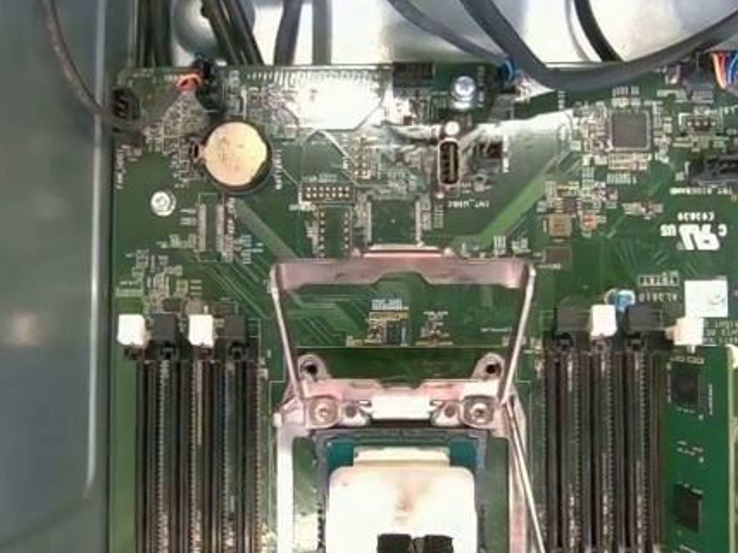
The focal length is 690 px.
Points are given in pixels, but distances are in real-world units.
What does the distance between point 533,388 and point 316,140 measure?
0.102 m

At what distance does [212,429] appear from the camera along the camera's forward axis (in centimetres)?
20.7

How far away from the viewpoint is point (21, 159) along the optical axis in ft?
0.551

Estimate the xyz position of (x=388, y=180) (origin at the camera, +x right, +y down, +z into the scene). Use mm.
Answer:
(6, -30, 215)

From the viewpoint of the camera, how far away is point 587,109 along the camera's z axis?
214 mm

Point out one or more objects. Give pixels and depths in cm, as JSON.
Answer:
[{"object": "cpu cover", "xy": [402, 254], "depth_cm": 20.4}]

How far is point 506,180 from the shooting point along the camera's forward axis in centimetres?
21.3

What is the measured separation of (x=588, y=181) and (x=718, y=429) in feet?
0.269

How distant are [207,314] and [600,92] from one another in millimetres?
141

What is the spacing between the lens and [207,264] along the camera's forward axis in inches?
8.43

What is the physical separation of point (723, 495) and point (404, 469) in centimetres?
8.5

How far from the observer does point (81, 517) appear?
0.196 metres

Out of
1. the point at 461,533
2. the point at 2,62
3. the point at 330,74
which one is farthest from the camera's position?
the point at 330,74

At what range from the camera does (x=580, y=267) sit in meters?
0.210

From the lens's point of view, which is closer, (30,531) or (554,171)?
(30,531)

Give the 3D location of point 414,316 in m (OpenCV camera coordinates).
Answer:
(0.014, 0.012, 0.210)

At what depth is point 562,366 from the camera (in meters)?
0.205

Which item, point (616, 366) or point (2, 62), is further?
point (616, 366)
